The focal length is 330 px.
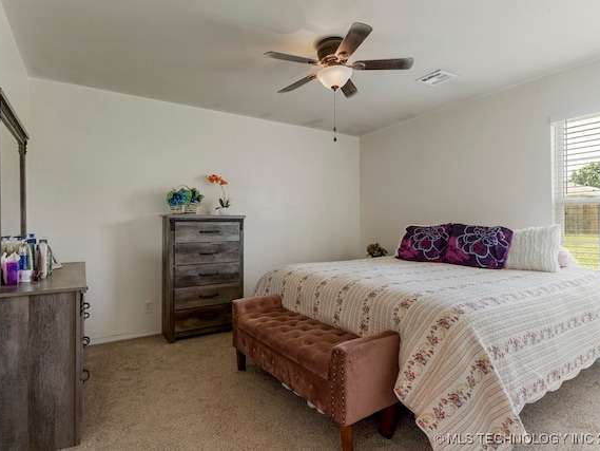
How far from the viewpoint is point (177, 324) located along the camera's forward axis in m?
3.14

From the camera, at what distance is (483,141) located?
3539 mm

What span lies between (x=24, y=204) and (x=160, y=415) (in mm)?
1963

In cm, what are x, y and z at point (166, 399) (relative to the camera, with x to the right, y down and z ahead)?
(-87, 113, 213)

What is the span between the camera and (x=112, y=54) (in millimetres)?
2529

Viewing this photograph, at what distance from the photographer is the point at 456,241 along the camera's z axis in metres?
3.13

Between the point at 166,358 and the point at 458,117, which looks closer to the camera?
the point at 166,358

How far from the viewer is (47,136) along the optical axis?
2953 mm

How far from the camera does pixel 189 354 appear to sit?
2.86 metres

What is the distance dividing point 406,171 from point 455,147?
0.68 metres

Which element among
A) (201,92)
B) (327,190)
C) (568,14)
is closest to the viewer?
(568,14)

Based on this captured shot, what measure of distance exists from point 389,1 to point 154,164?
262 cm

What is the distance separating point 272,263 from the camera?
423 cm

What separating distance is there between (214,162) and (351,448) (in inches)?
122

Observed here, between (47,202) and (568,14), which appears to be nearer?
(568,14)

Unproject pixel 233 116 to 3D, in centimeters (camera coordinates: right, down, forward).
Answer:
(-80, -130, 394)

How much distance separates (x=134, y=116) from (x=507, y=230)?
3.73 metres

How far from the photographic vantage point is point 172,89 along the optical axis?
3181 millimetres

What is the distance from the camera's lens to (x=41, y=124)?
9.61ft

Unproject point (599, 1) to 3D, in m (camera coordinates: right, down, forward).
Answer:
(1.79, -1.34, 2.05)

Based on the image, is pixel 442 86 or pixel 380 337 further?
pixel 442 86

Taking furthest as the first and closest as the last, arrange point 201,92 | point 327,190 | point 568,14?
point 327,190 → point 201,92 → point 568,14

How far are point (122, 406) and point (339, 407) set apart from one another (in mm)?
1406
